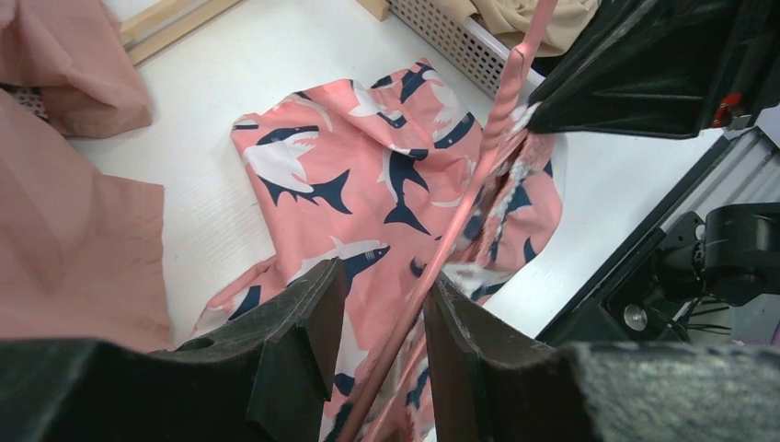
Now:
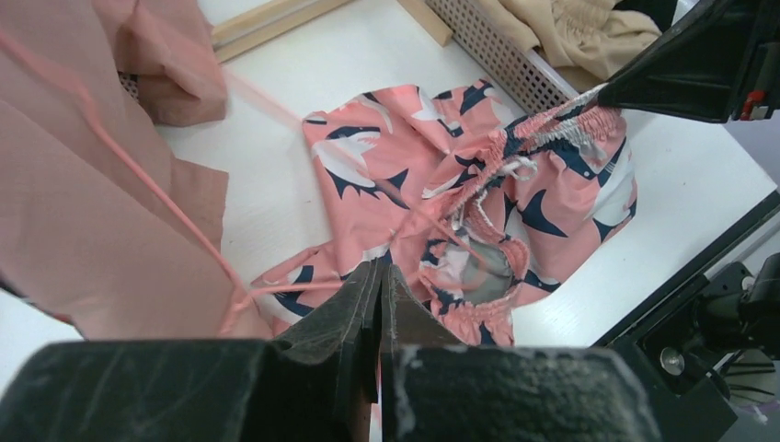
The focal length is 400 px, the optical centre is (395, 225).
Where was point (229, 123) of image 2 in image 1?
[157, 130]
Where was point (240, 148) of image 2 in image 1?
[173, 156]
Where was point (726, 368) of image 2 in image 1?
[686, 317]
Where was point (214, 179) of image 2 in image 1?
[148, 193]
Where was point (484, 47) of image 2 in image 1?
[422, 18]
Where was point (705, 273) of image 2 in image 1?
[662, 226]
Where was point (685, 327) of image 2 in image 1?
[647, 283]
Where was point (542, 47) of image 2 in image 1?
[480, 14]
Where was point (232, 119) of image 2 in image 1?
[160, 124]
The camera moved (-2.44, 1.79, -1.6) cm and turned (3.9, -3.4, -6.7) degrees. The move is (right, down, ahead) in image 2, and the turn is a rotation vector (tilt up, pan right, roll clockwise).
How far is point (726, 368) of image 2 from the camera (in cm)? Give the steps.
Same point in image 1: (686, 317)
Lens distortion: small
With the camera's turn undone = (686, 317) rotated by (-3.9, 3.4, 6.7) degrees = (715, 389)
Parallax in y = 389 - 368 = 21 px
Pixels from centre = 389 - 225 = 164 px
Depth = (focal length × move down - pixels from centre × move ahead) / parallax = (400 × 1.79 - 164 × (-1.6)) / 21 = (716 - (-262.4)) / 21 = 978.4 / 21 = 46.6 cm
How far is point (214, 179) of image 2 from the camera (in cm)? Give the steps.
Same point in image 1: (148, 193)
Lens distortion: small
With the camera's turn undone = (148, 193) rotated by (-3.9, 3.4, 6.7) degrees = (184, 195)
Parallax in x = 184 - 214 = -30 px
Pixels from centre = 184 - 395 = -211 px
Depth = (focal length × move right - pixels from centre × move ahead) / parallax = (400 × (-2.44) - (-211) × (-1.6)) / (-30) = (-976 - 337.6) / (-30) = -1313.6 / (-30) = 43.8 cm
